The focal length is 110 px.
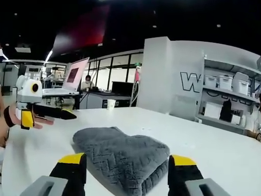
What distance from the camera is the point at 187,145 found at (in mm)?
385

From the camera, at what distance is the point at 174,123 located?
2.321ft

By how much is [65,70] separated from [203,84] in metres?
6.818

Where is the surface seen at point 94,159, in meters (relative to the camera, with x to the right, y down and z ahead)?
(-0.073, 0.127, 0.187)

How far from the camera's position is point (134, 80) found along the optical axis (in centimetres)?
285.4

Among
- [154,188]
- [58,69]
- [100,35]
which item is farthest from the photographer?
[58,69]

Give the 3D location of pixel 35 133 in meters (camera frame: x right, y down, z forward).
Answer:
(-0.349, 0.123, 0.264)

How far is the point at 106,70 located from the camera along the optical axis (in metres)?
4.863

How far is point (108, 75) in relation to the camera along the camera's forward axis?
4763 millimetres

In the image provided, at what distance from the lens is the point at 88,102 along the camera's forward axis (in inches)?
100.06

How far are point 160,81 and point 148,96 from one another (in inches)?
19.82

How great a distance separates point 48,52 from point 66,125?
6.002 m

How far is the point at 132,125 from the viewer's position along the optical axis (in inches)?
22.35

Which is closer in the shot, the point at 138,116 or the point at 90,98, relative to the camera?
the point at 138,116

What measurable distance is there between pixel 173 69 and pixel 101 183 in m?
2.886

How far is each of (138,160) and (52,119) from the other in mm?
253

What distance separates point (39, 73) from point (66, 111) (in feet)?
23.483

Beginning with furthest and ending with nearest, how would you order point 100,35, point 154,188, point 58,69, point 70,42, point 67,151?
point 58,69, point 70,42, point 100,35, point 67,151, point 154,188

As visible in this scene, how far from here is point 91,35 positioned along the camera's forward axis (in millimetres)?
562

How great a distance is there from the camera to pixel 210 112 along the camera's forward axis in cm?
168.6

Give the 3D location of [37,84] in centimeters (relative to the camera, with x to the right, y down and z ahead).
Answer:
(-24.4, -4.2, 20.3)

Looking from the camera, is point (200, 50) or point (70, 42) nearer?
point (70, 42)

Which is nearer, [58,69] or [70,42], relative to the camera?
[70,42]
